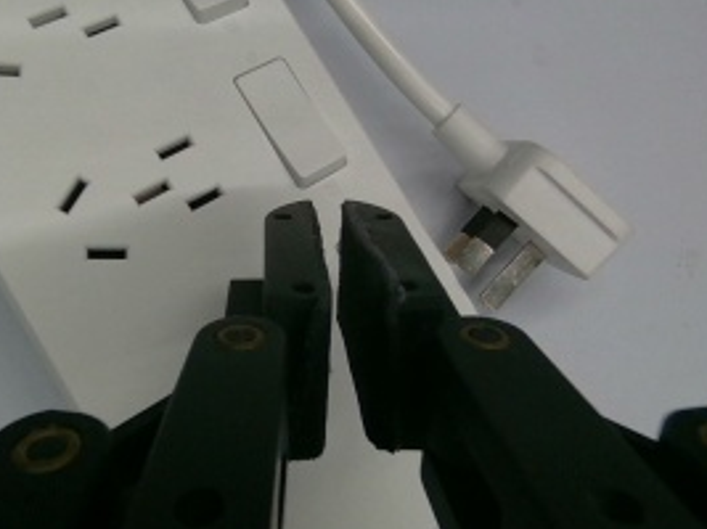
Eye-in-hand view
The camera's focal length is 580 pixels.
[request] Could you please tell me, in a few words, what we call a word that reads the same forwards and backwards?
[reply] A palindrome
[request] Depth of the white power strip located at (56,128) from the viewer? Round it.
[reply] 11cm.
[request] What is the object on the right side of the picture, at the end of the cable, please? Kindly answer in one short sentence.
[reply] It is a white electrical plug.
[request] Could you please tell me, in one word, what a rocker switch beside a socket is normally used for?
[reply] Switching
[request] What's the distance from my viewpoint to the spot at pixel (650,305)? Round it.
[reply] 19cm.
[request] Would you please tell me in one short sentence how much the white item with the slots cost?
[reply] I'm afraid the photo can't show its price, so I can't tell.
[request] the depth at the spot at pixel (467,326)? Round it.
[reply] 8cm.
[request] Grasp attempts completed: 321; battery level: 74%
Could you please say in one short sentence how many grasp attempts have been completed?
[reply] 321 grasp attempts have been completed.
